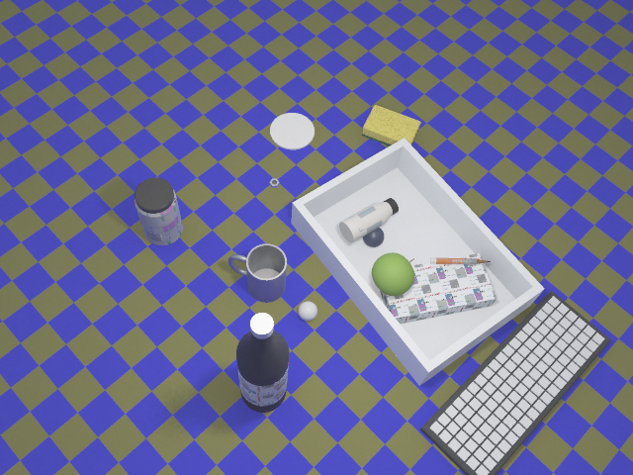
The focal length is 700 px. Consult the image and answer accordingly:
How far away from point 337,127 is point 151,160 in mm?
381

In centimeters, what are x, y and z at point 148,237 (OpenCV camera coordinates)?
(-30.3, -0.1, 125.5)

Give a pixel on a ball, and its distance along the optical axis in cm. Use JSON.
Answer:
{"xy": [374, 237], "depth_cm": 126.6}

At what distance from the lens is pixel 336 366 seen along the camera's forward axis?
118.7 cm

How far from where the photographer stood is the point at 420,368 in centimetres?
113.4

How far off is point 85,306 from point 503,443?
2.430ft

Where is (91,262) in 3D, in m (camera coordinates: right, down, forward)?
(-0.407, 0.046, 1.251)

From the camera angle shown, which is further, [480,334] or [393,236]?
[393,236]

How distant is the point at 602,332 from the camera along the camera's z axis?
4.049 feet

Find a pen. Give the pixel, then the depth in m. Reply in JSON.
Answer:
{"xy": [457, 261], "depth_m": 1.240}

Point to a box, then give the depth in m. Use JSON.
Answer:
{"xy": [442, 291], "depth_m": 1.225}

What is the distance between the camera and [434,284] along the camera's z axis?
123.0cm

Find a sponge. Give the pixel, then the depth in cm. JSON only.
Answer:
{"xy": [390, 127], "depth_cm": 140.1}

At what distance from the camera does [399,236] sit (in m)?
1.313

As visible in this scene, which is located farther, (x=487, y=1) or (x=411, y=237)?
(x=487, y=1)

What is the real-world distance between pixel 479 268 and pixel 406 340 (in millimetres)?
215

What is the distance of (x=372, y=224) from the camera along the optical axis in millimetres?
1241

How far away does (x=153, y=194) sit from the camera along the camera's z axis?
3.860 ft

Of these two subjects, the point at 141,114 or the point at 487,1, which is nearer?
the point at 141,114

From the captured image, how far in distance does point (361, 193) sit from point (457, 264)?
0.235 m

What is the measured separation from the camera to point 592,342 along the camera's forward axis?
121.9 centimetres
